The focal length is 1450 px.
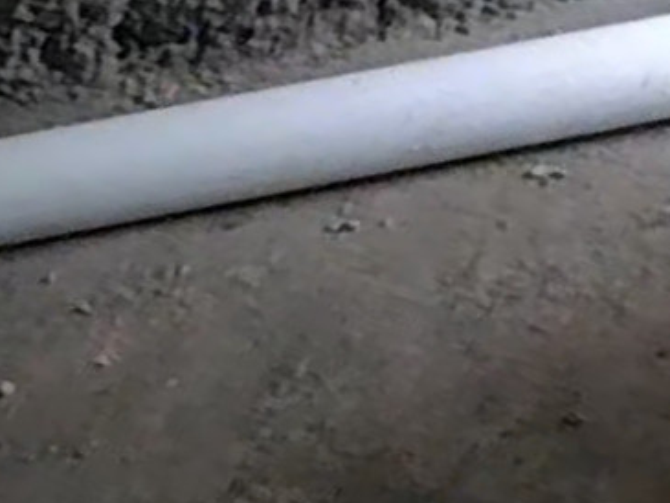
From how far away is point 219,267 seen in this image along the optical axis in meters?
1.226

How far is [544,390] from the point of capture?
3.595ft

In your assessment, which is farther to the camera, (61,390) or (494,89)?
(494,89)

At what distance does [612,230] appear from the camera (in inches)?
48.54

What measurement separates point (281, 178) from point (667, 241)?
0.332 meters

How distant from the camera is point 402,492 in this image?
1.029m

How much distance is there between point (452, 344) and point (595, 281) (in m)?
0.129

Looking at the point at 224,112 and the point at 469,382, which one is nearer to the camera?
the point at 469,382

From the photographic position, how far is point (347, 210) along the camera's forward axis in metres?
1.282

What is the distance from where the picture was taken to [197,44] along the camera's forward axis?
57.03 inches

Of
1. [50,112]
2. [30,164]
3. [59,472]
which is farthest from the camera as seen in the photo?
[50,112]

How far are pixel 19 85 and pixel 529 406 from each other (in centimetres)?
64.6

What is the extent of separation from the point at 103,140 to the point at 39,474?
320mm

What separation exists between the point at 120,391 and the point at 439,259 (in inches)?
11.43

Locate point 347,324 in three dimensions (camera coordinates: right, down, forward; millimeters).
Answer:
(10, 59, 1184)

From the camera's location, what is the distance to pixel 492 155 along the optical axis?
130.3 cm

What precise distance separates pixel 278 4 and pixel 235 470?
1.816ft

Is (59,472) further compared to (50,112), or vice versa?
(50,112)

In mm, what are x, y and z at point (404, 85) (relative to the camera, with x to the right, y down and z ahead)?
(61, -146, 1275)

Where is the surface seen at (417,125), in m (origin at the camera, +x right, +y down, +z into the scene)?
(0.073, -0.111, 1.288)

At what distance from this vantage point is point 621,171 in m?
1.286

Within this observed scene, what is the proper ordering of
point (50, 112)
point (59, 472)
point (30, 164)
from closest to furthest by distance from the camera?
point (59, 472) → point (30, 164) → point (50, 112)

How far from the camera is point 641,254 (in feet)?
3.957
